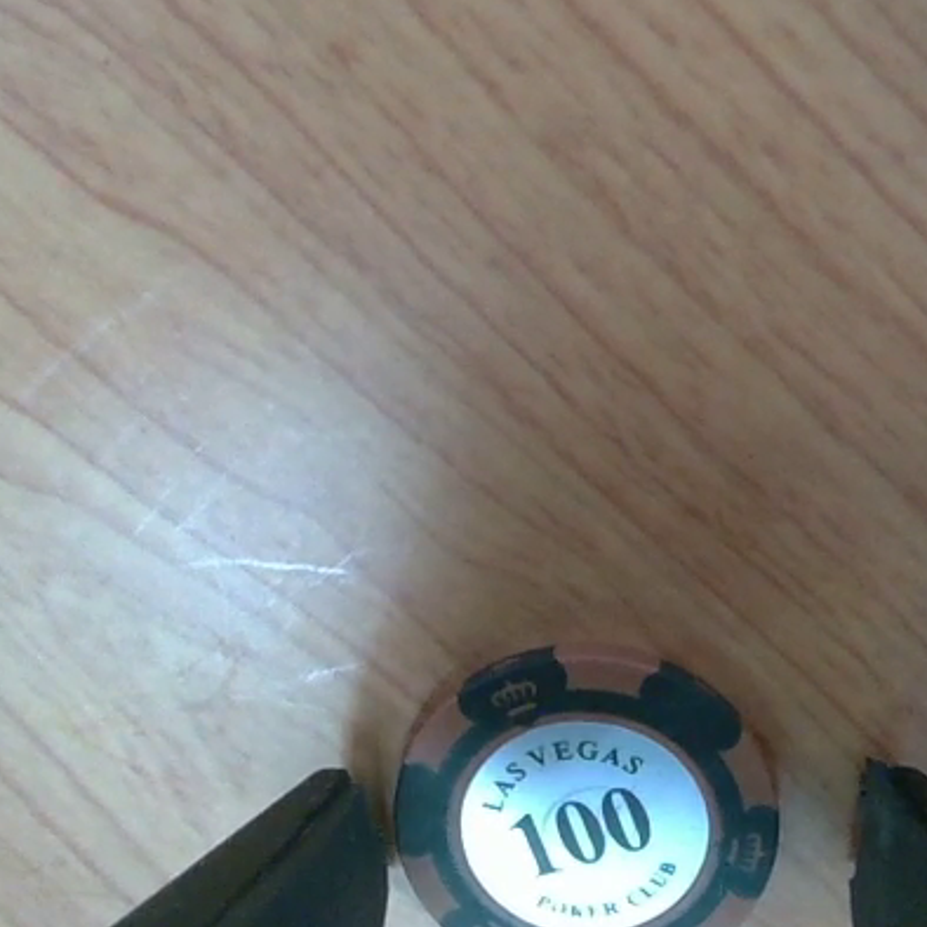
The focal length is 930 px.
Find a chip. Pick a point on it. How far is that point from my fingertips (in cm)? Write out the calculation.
Where the fingertips would meet: at (613, 814), depth ≈ 9.5 cm
Chip: at (589, 817), depth ≈ 9.2 cm
Forward = object depth − fingertip depth = 9.2 − 9.5 = -0.3 cm
Right of the fingertips ≈ -0.2 cm
Down from the fingertips ≈ -0.1 cm
Total distance = √(forward² + right² + down²) = √((-0.3)² + (-0.2)² + (-0.1)²) = 0.4 cm
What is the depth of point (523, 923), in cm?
9.5
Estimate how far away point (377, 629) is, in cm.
9.3
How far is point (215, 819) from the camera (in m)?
0.099
